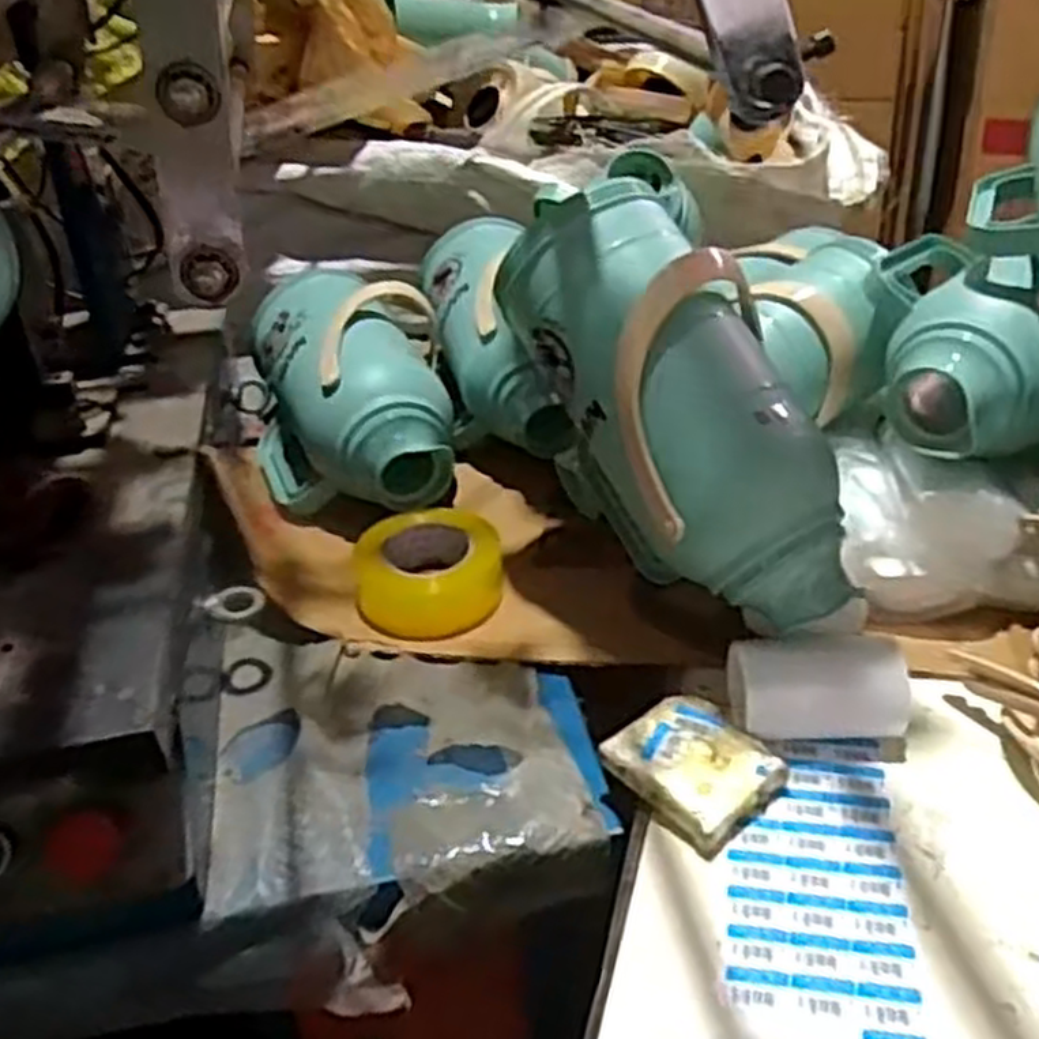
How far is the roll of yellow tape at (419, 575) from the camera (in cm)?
88.8
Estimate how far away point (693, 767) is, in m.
0.68
